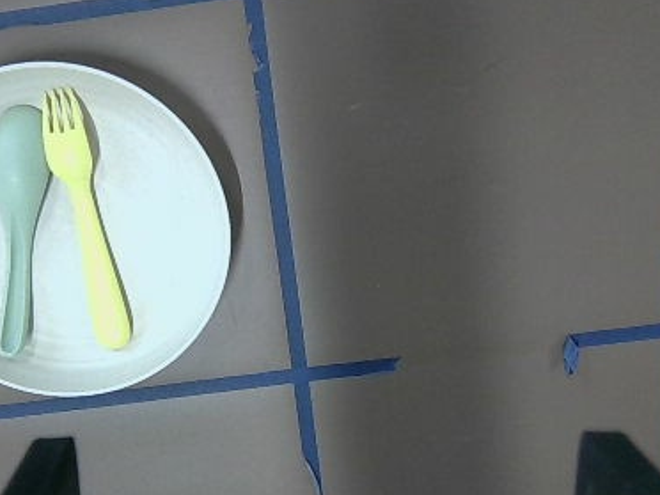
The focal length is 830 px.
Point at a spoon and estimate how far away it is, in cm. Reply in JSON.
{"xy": [16, 160], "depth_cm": 46.5}
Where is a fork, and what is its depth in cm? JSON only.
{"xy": [64, 121], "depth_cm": 46.5}
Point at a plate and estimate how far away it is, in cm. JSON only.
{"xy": [158, 192], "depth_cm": 48.7}
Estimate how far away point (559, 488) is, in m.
0.544
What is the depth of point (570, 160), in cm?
48.3
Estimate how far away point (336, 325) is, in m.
0.513
